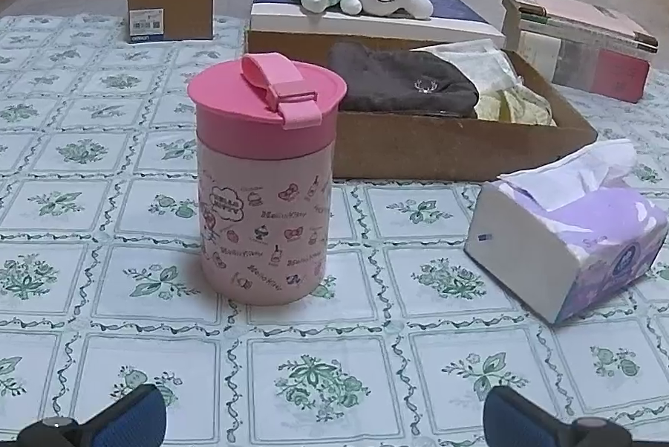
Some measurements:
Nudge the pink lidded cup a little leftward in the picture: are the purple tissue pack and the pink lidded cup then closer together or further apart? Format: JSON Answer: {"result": "further apart"}
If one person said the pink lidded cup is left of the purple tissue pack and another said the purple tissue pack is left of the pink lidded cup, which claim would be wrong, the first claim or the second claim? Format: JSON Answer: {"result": "the second claim"}
